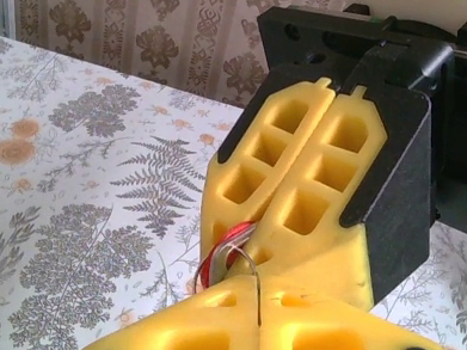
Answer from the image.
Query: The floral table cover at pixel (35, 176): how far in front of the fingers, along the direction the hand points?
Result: 33.9 centimetres
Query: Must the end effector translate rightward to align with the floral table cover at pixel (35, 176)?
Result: No
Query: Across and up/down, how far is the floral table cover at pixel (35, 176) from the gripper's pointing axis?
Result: Left: 22.5 centimetres / down: 18.1 centimetres
